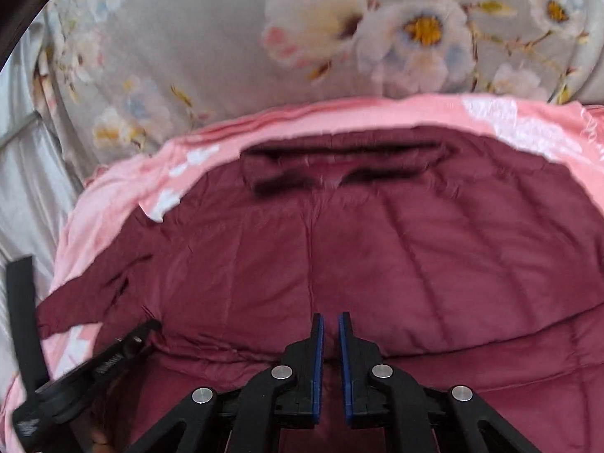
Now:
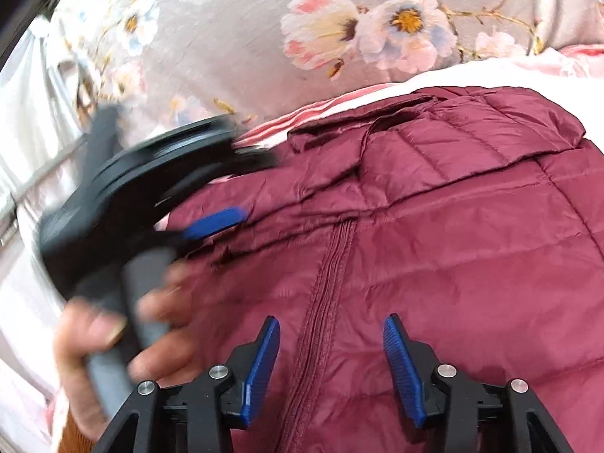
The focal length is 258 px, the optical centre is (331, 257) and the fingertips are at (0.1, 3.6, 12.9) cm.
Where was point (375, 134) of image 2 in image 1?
[351, 191]
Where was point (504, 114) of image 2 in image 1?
[542, 220]
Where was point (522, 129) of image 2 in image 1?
[560, 258]
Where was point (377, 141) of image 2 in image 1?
[352, 211]
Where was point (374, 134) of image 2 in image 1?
[350, 189]
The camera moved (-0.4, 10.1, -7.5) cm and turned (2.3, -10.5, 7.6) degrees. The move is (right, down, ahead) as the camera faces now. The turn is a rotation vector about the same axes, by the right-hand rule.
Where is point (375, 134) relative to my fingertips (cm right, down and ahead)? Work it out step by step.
Same point in image 1: (351, 191)
Lens distortion: too large to triangulate
Depth by eye: about 28.9 cm
Right of the camera: about 5.4 cm
Down from the camera: about -15.2 cm
Offset = (right, down, depth) - fingertips = (5.4, -15.2, 28.9) - (0.1, 3.6, 12.9) = (5.3, -18.8, 16.0) cm
Between the fingers? no
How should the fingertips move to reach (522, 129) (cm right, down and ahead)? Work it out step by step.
Same point in image 1: (560, 258)
Lens distortion: large, but it mostly cancels out here
With the camera's turn undone = (560, 258) rotated by (-2.3, 10.5, -7.6) degrees = (660, 229)
Parallax in x = 660 - 522 = 138 px
Pixels from centre = 660 - 331 = 329 px
Depth = (focal length * move right - pixels from centre * move ahead) / parallax = (258 * (-0.4) - 329 * (-7.5)) / 138 = (-103.2 - (-2467.5)) / 138 = 2364.3 / 138 = 17.1 cm
Right of the camera: about 18.1 cm
Down from the camera: about -12.1 cm
Offset = (right, down, depth) - fingertips = (18.1, -12.1, 17.1) - (0.1, 3.6, 12.9) = (18.0, -15.7, 4.2) cm
Between the fingers? no
